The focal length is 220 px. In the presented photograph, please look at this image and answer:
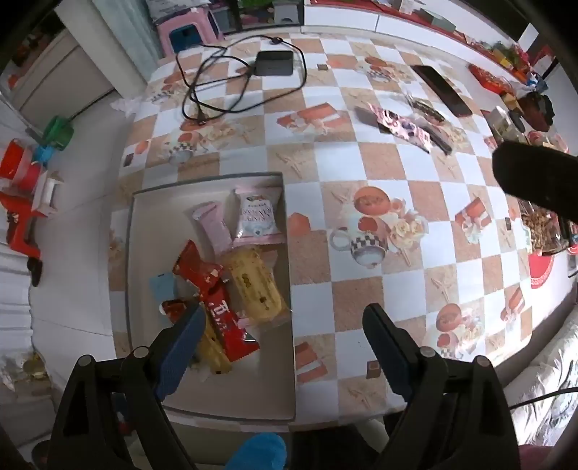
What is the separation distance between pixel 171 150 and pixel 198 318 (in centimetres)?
29.4

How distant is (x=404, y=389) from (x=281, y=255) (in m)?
0.203

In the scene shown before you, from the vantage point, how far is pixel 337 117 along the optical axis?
0.288m

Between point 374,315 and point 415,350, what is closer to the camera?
point 415,350

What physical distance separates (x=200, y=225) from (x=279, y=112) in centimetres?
20.3

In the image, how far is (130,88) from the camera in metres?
0.955

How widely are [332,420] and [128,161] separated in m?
0.501

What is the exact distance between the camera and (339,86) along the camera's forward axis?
0.300 metres

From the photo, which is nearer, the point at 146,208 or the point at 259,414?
the point at 259,414

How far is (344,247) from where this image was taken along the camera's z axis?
259 millimetres

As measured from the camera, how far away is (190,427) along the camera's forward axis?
0.221 m

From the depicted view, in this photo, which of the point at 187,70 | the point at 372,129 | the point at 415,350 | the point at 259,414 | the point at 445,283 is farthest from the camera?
the point at 187,70

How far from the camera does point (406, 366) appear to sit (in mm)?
63

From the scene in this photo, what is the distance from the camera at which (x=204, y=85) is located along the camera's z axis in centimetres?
31.2

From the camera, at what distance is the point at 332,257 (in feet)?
0.845

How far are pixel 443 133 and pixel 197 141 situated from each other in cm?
41.7

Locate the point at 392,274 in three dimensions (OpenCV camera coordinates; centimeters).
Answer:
(13.6, 3.4, 25.2)

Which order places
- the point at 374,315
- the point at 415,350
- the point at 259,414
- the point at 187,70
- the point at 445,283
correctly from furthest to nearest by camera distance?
the point at 187,70 → the point at 445,283 → the point at 259,414 → the point at 374,315 → the point at 415,350

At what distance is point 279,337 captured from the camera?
23.9 cm

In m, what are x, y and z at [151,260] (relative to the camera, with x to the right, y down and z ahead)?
(-0.176, 0.018, 0.258)

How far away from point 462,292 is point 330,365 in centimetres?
22.0

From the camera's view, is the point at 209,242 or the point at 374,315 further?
the point at 209,242

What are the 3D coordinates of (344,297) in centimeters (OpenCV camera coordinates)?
(7.1, 5.9, 25.0)
